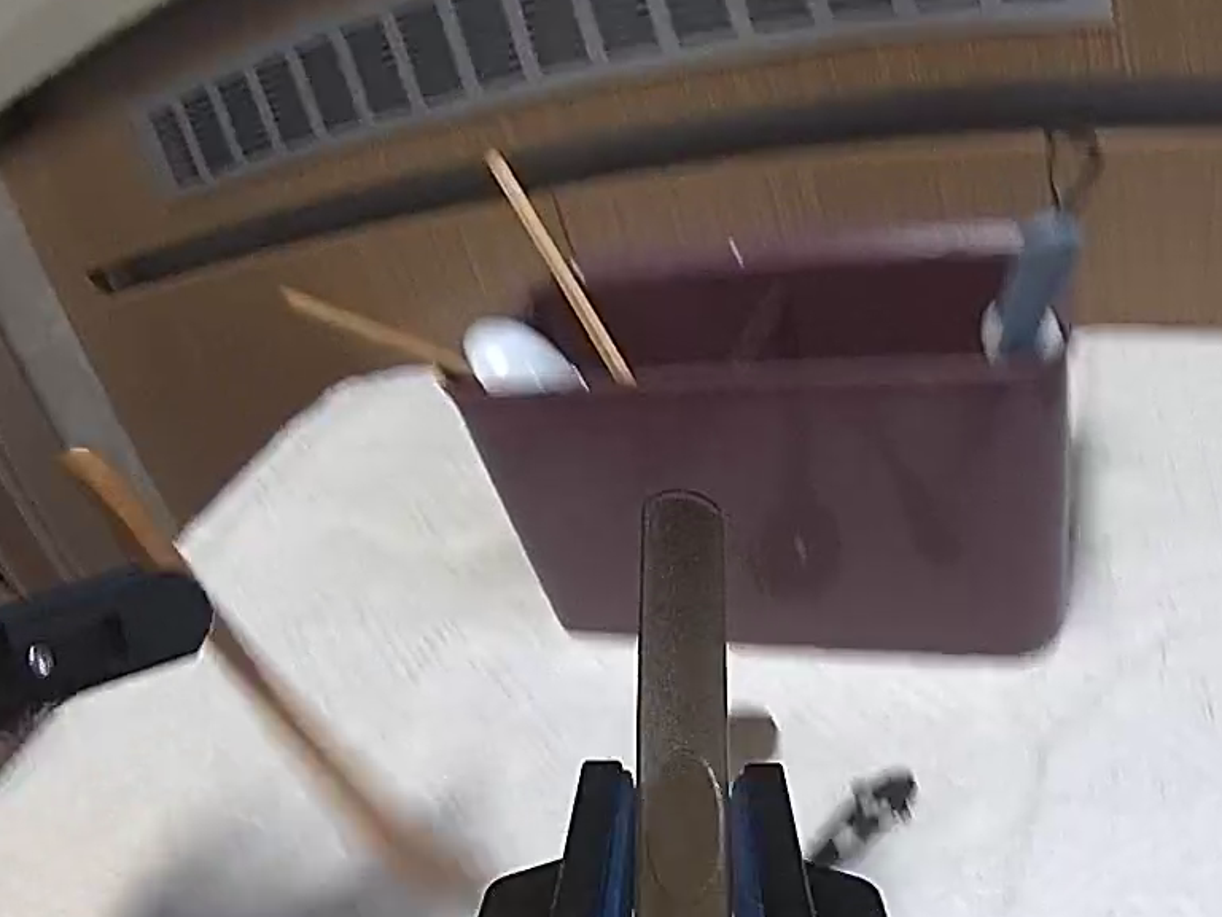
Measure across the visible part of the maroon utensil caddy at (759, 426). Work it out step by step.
Real size ~ 12.8 cm
Edges: (751, 252), (769, 644)
Size in pixels = sqrt((769 - 751)**2 + (644 - 252)**2) = 392 px
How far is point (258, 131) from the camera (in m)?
0.526
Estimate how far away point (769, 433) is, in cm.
26.0
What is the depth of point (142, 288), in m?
0.657
